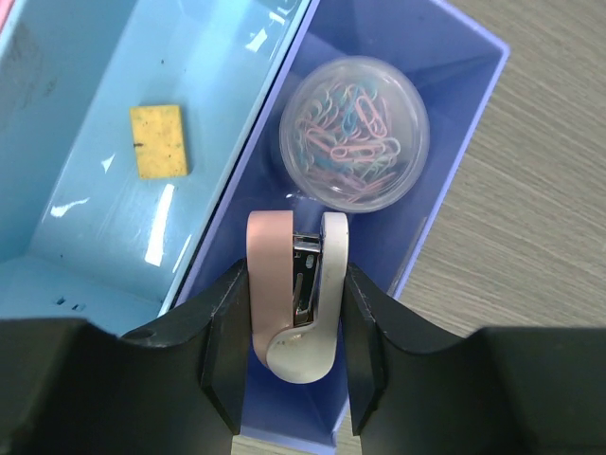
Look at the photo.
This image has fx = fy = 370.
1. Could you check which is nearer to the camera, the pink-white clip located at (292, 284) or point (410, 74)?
pink-white clip located at (292, 284)
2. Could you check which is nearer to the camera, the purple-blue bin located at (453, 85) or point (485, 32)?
point (485, 32)
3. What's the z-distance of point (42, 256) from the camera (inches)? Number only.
6.8
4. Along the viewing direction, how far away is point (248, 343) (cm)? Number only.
12.3
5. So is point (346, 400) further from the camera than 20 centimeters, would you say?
no
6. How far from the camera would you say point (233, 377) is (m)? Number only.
0.098
